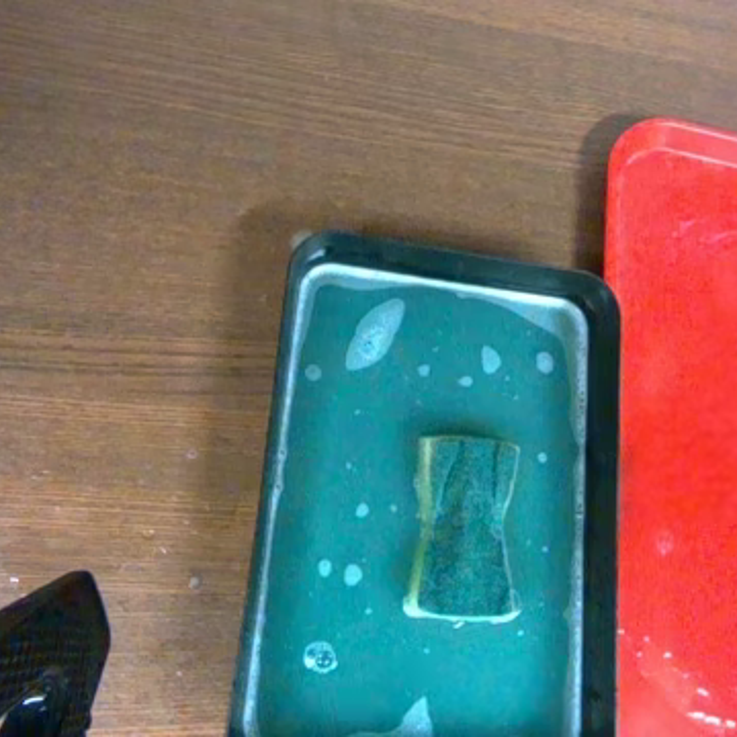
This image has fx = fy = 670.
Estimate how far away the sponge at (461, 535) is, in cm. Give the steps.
Physical size ≈ 9.5 cm
Edge pixels: (461, 437), (461, 619)
Size in pixels = 619 - 437 = 182 px
Distance = focal length * physical size / size in pixels = 670 * 9.5 / 182 = 35.0 cm
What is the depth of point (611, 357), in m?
0.39
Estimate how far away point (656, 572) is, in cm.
38.8
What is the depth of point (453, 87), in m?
0.44
